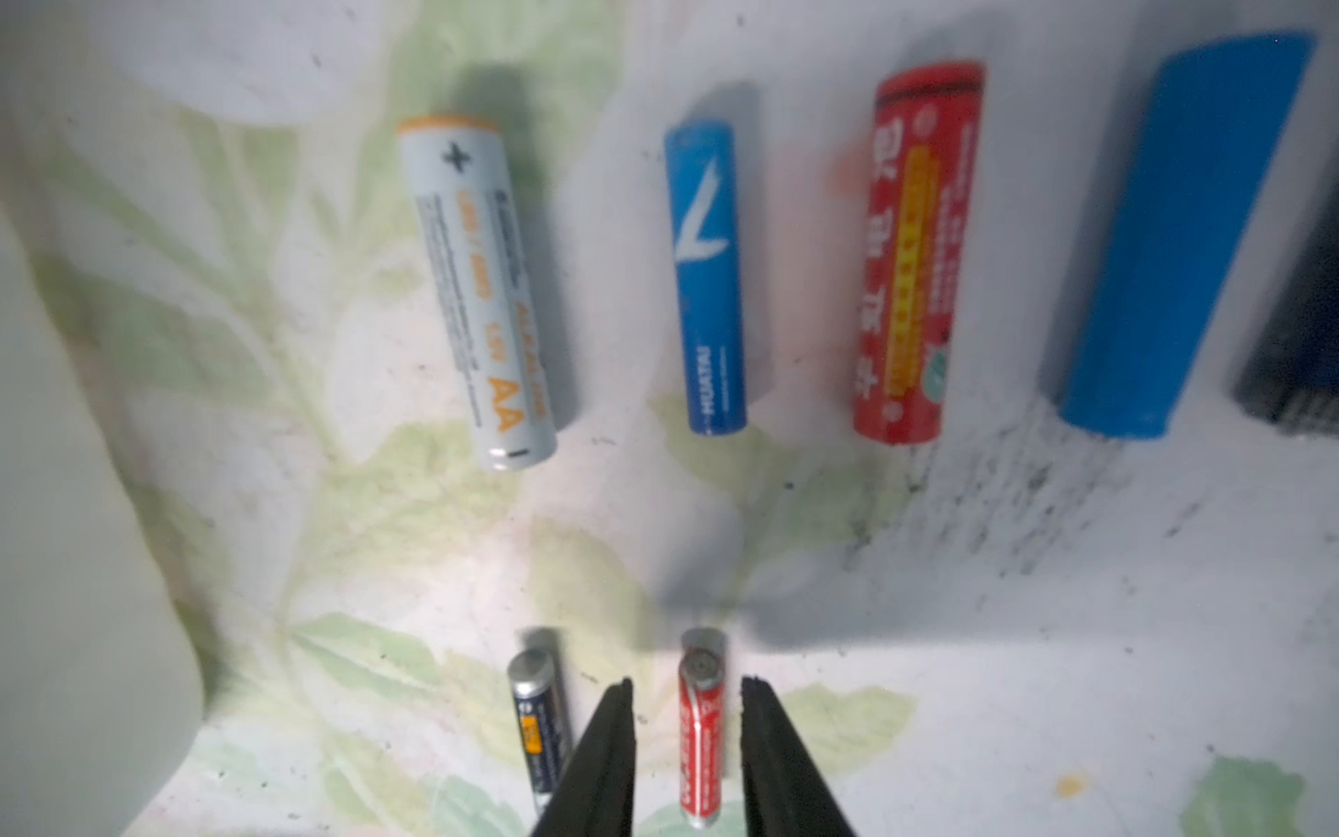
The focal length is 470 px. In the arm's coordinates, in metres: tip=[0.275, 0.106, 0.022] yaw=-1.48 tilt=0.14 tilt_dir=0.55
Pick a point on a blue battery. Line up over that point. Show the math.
Blue battery: at (699, 144)
Spot straight below the gripper: (678, 674)
Gap right in the image ≈ 0.002 m
Gap up in the image ≈ 0.092 m
Image right, in the arm's axes = (cos(yaw), sin(yaw)) = (cos(-1.48), sin(-1.48)) = (0.091, -0.996)
Image up, in the arm's axes = (-sin(yaw), cos(yaw)) = (0.996, 0.091)
Move = gap right × image right + gap up × image up = 0.002 × (0.091, -0.996) + 0.092 × (0.996, 0.091) = (0.092, 0.006) m
Target = tip + move = (0.275, 0.106) + (0.092, 0.006) = (0.367, 0.112) m
Distance to move = √(0.092² + 0.006²) = 0.092 m
Already lined up (within 0.02 m)? 0.092 ≥ 0.02, so no
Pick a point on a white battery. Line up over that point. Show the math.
White battery: at (453, 155)
Spot straight below the gripper: (678, 674)
Gap right in the image ≈ -0.031 m
Gap up in the image ≈ 0.091 m
Image right, in the arm's axes = (cos(yaw), sin(yaw)) = (cos(-1.48), sin(-1.48)) = (0.091, -0.996)
Image up, in the arm's axes = (-sin(yaw), cos(yaw)) = (0.996, 0.091)
Move = gap right × image right + gap up × image up = -0.031 × (0.091, -0.996) + 0.091 × (0.996, 0.091) = (0.088, 0.039) m
Target = tip + move = (0.275, 0.106) + (0.088, 0.039) = (0.363, 0.145) m
Distance to move = √(0.088² + 0.039²) = 0.096 m
Already lined up (within 0.02 m)? 0.096 ≥ 0.02, so no
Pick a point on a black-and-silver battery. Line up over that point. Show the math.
Black-and-silver battery: at (532, 672)
Spot straight below the gripper: (678, 674)
Gap right in the image ≈ -0.031 m
Gap up in the image ≈ 0.000 m
Image right, in the arm's axes = (cos(yaw), sin(yaw)) = (cos(-1.48), sin(-1.48)) = (0.091, -0.996)
Image up, in the arm's axes = (-sin(yaw), cos(yaw)) = (0.996, 0.091)
Move = gap right × image right + gap up × image up = -0.031 × (0.091, -0.996) + 0.000 × (0.996, 0.091) = (-0.003, 0.031) m
Target = tip + move = (0.275, 0.106) + (-0.003, 0.031) = (0.272, 0.137) m
Distance to move = √((-0.003)² + 0.031²) = 0.031 m
Already lined up (within 0.02 m)? 0.031 ≥ 0.02, so no
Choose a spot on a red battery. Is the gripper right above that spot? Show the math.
Red battery: at (927, 102)
Spot straight below the gripper: (678, 674)
Gap right in the image ≈ 0.031 m
Gap up in the image ≈ 0.097 m
Image right, in the arm's axes = (cos(yaw), sin(yaw)) = (cos(-1.48), sin(-1.48)) = (0.091, -0.996)
Image up, in the arm's axes = (-sin(yaw), cos(yaw)) = (0.996, 0.091)
Move = gap right × image right + gap up × image up = 0.031 × (0.091, -0.996) + 0.097 × (0.996, 0.091) = (0.099, -0.022) m
Target = tip + move = (0.275, 0.106) + (0.099, -0.022) = (0.374, 0.084) m
Distance to move = √(0.099² + (-0.022)²) = 0.101 m
Lined up (within 0.02 m)? 0.101 ≥ 0.02, so no
